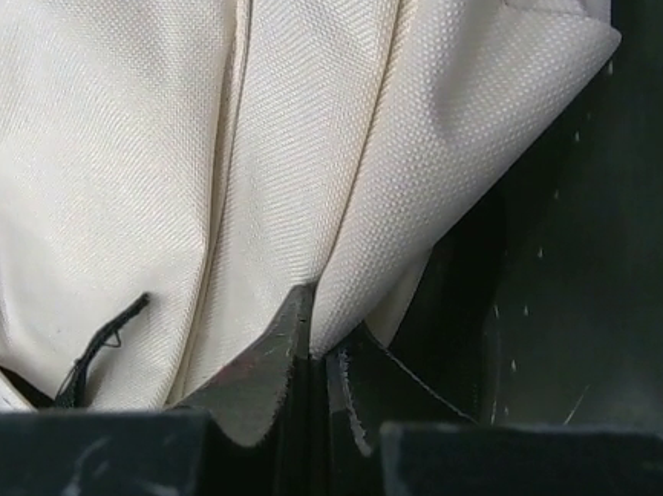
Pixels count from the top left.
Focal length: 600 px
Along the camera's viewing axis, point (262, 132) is 13.7 centimeters out.
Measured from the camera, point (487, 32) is 11.0 centimeters away.
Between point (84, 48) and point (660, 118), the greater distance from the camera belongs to point (84, 48).
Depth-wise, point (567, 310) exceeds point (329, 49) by 2.4 centimeters.
